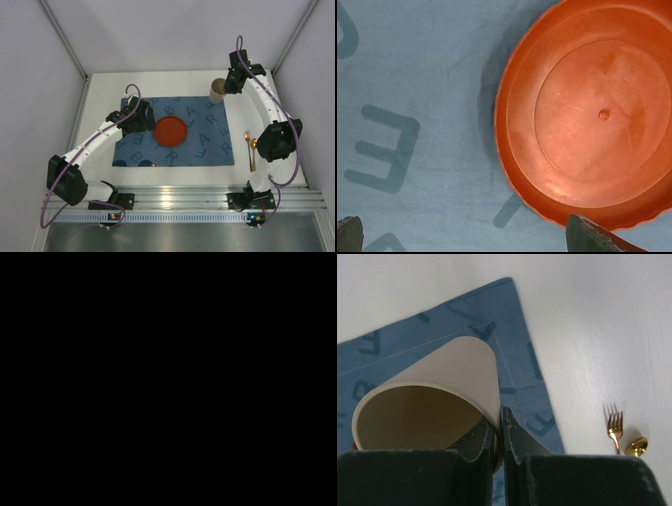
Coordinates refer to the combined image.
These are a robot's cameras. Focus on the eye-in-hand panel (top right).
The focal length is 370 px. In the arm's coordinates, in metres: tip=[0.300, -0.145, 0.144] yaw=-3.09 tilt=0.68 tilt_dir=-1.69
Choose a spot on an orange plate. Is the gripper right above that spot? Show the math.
Orange plate: at (615, 117)
Where the gripper would land: (441, 170)
Offset right in the image ≈ 0.131 m
Offset up in the image ≈ 0.037 m
Image right, in the arm's axes = (cos(yaw), sin(yaw)) = (cos(-3.09), sin(-3.09)) = (-0.999, -0.052)
Image up, in the arm's axes = (-sin(yaw), cos(yaw)) = (0.052, -0.999)
Move = offset right · image right + offset up · image up = 0.131 · (-0.999, -0.052) + 0.037 · (0.052, -0.999) = (-0.129, -0.044) m
Target = tip + move = (0.300, -0.145) + (-0.129, -0.044) = (0.171, -0.189) m
Length of the move = √((-0.129)² + (-0.044)²) = 0.136 m
Lined up (within 0.02 m)? 0.136 ≥ 0.02, so no
